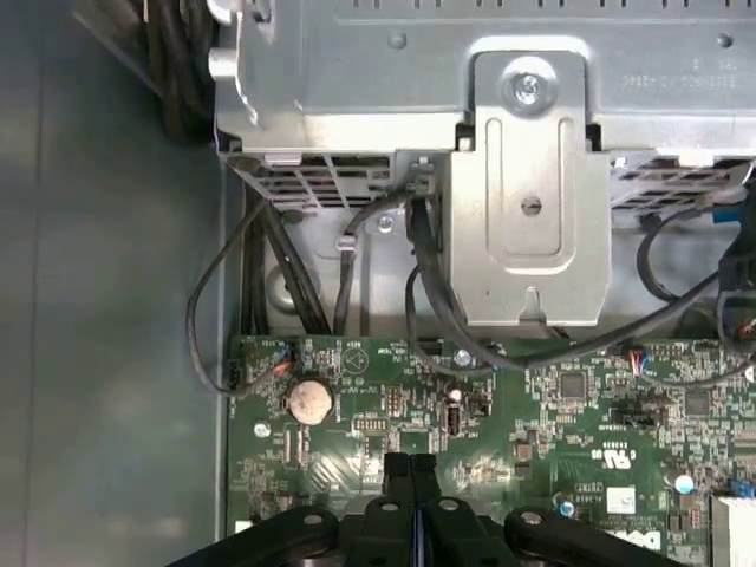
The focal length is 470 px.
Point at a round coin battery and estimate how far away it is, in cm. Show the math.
Location: (310, 399)
Endpoints: (292, 387), (326, 415)
Size in pixels = √((326 − 292)² + (415 − 387)²) = 44 px
True size ≈ 2.0 cm
Distance = focal length × true size ÷ size in pixels = 470 × 2.0 ÷ 44 = 21.4 cm
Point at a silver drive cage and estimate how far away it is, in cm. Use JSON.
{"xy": [520, 177], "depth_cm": 14.1}
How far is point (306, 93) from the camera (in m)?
0.145
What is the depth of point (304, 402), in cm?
21.6
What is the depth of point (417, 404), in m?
0.220
